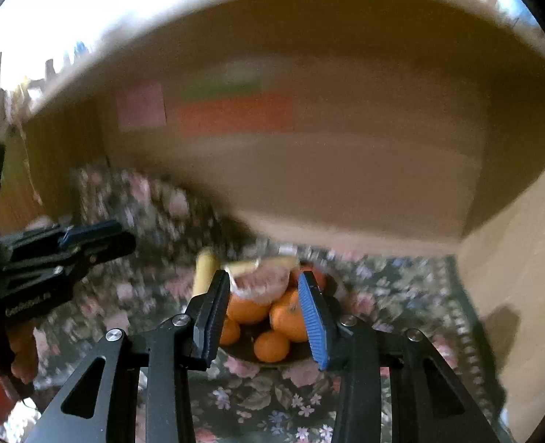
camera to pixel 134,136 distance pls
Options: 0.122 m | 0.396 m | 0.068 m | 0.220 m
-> 0.396 m
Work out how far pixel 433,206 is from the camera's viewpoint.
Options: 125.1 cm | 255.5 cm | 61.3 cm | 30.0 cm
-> 30.0 cm
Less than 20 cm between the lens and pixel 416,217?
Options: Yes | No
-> No
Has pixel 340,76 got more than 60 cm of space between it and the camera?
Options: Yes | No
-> No
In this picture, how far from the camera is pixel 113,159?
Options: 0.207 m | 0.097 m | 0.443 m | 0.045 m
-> 0.443 m
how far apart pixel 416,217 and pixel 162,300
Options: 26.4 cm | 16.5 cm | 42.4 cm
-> 42.4 cm
